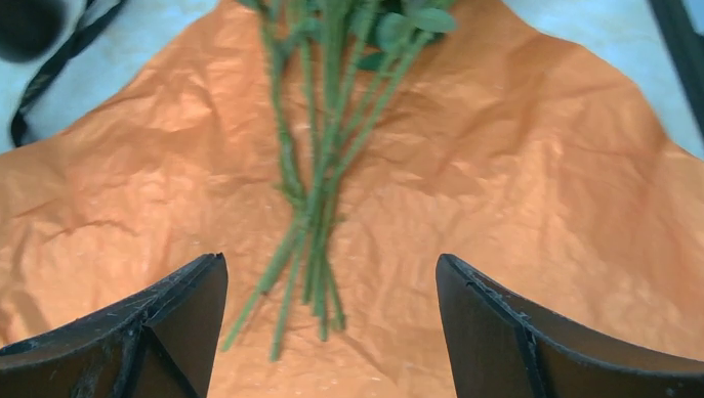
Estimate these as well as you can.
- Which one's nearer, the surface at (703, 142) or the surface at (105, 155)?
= surface at (703, 142)
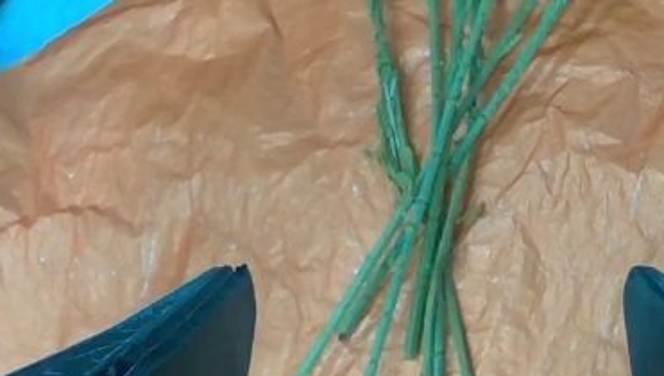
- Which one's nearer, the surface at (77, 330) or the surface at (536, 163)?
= surface at (536, 163)
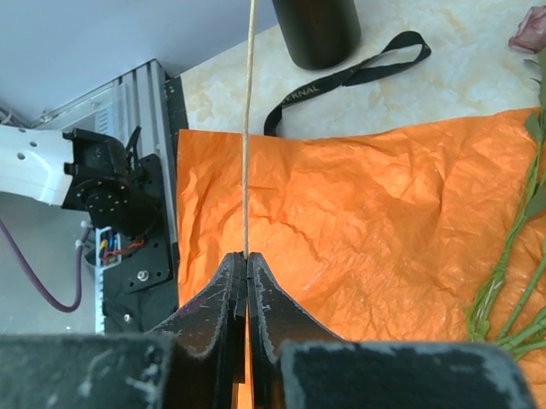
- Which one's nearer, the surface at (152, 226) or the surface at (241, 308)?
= surface at (241, 308)
